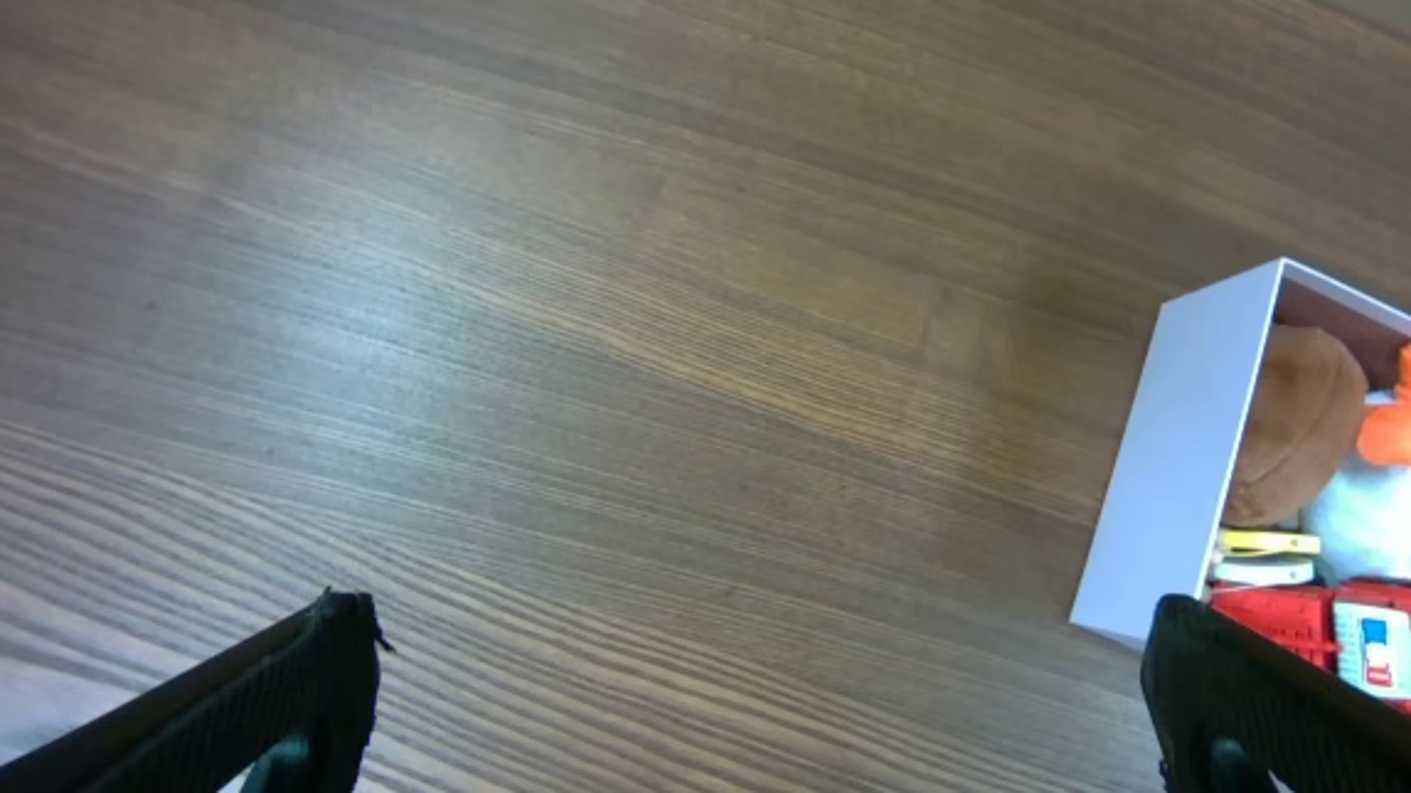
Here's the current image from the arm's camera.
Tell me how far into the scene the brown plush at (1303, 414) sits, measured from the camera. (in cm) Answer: Approximately 36.4 cm
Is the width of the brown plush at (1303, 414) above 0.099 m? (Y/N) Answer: N
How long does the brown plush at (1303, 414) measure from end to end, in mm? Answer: Approximately 92 mm
